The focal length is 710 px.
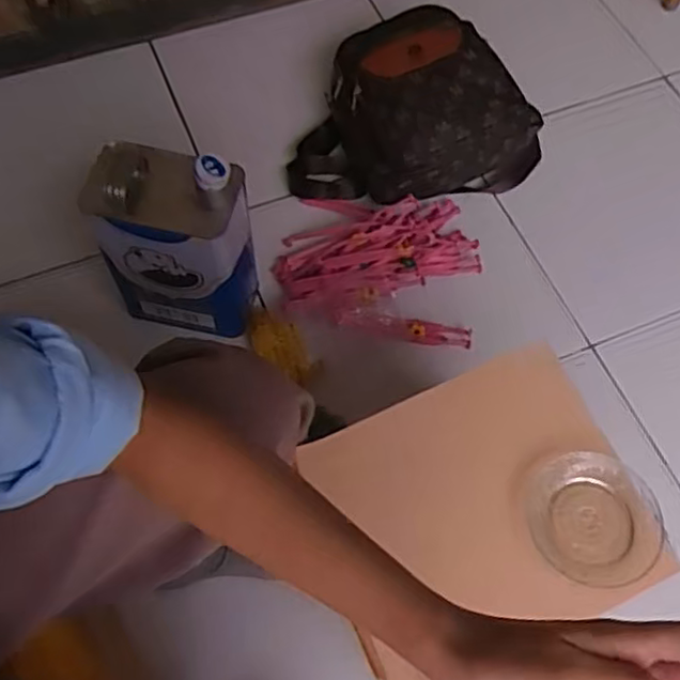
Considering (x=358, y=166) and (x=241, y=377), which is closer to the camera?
(x=241, y=377)

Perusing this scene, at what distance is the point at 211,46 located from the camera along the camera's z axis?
1.17 m

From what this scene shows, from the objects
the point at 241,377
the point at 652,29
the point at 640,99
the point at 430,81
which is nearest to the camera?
the point at 241,377

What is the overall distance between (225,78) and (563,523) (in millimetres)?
930

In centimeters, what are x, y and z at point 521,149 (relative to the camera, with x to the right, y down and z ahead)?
(25.9, -27.2, 100.8)

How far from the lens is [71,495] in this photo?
49.5 cm

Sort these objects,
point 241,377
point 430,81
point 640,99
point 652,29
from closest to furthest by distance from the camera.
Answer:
point 241,377 → point 430,81 → point 640,99 → point 652,29

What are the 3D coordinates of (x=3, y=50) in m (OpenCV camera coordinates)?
(-0.492, -0.423, 1.033)

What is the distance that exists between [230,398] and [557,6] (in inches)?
43.75

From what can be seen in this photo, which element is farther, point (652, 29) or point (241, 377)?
point (652, 29)

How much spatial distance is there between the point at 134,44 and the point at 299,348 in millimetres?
588

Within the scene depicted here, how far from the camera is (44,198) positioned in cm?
128.5

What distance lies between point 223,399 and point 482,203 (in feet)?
2.15

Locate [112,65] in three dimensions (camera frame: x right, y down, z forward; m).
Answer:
(-0.369, -0.446, 1.148)

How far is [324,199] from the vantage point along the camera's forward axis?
1.02m

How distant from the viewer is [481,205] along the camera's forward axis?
1.04 meters

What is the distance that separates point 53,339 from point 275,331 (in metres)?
0.60

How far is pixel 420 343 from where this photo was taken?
93.2 centimetres

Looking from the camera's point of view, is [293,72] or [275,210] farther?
[293,72]

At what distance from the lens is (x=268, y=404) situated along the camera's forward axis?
0.51m

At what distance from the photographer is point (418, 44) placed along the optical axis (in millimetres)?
977

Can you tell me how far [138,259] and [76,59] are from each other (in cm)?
50.6

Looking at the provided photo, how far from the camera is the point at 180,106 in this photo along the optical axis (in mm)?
1203
